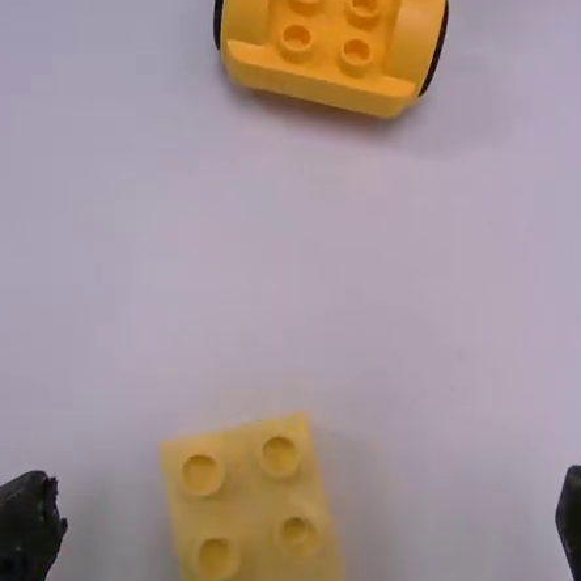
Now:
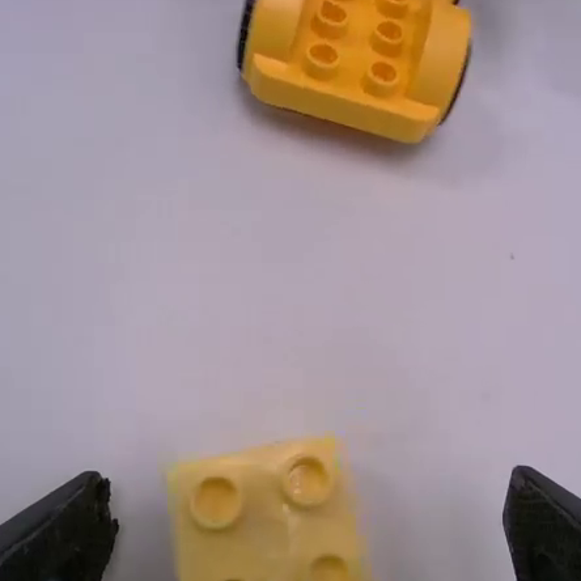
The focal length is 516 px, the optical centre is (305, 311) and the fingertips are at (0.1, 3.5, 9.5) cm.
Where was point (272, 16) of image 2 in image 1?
out of view
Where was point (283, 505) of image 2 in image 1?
[258, 478]
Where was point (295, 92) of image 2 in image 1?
[271, 76]
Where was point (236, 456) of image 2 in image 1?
[218, 436]
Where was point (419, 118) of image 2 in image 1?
[395, 95]
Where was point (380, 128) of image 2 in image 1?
[359, 106]
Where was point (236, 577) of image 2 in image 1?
[218, 536]
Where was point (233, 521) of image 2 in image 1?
[216, 491]
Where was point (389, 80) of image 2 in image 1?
[363, 58]
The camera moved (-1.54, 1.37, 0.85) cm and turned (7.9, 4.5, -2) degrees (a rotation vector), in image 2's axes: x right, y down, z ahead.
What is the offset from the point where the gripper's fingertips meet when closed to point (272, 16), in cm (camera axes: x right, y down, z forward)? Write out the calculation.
Match in image 1: out of view, so can't triangulate
Depth by eye ≈ 12.6 cm
Right of the camera = (x − centre x) × depth ÷ focal length = (272 − 305) × 12.6 ÷ 516 = -0.8 cm
Down from the camera = (y − centre y) × depth ÷ focal length = (16 − 311) × 12.6 ÷ 516 = -7.2 cm
Offset = (right, down, depth) − fingertips = (-0.8, -7.2, 12.6) − (0.1, 3.5, 9.5) = (-0.9, -10.7, 3.1) cm
Is that point where the fingertips would close? no
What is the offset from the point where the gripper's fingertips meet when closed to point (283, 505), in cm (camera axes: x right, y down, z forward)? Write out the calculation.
Match in image 1: (258, 478)
Lens distortion: small
Corrected for the turn = (258, 478) rotated by (-7.9, -4.5, 2) degrees = (205, 561)
Parallax in x = 205 − 283 = -78 px
Pixels from centre = 205 − 305 = -100 px
Depth = (focal length × move right − pixels from centre × move ahead) ÷ parallax = (516 × (-1.54) − (-100) × 0.85) ÷ (-78) = (-794.64 − (-85)) ÷ (-78) = -709.64 ÷ (-78) = 9.1 cm
Right of the camera = (x − centre x) × depth ÷ focal length = (283 − 305) × 9.1 ÷ 516 = -0.4 cm
Down from the camera = (y − centre y) × depth ÷ focal length = (505 − 311) × 9.1 ÷ 516 = 3.4 cm
Offset = (right, down, depth) − fingertips = (-0.4, 3.4, 9.1) − (0.1, 3.5, 9.5) = (-0.5, -0.1, -0.4) cm
Is that point where the fingertips would close? yes
